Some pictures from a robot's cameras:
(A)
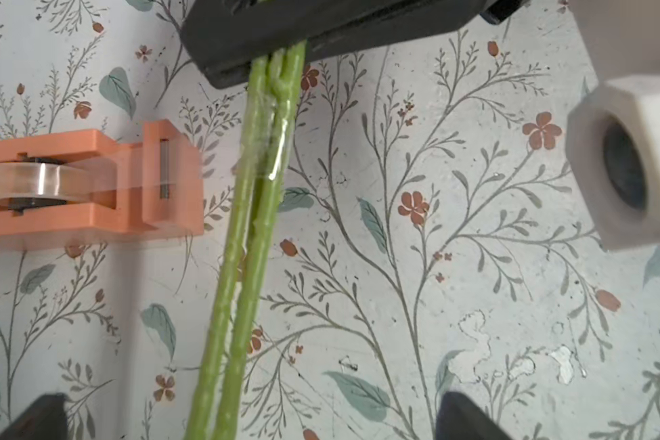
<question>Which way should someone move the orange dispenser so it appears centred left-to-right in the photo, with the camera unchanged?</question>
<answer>right</answer>
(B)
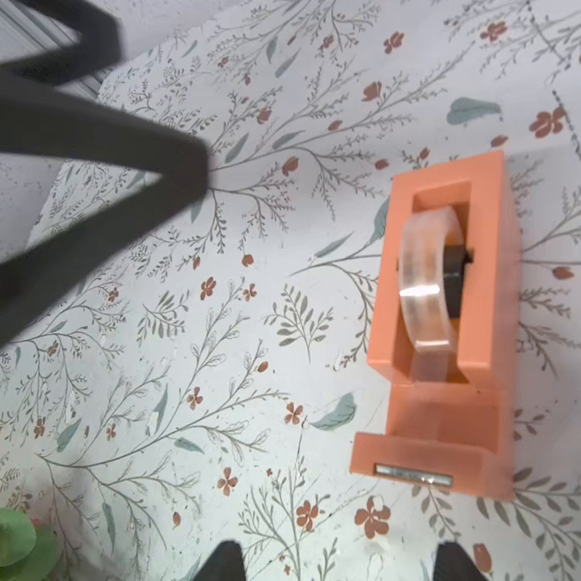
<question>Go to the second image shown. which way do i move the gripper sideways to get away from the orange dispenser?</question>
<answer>left</answer>
